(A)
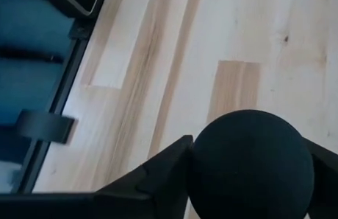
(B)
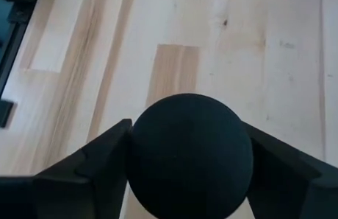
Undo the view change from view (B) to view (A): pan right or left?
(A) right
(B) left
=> (A)
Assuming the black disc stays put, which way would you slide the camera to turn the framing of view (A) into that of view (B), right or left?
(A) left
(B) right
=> (B)
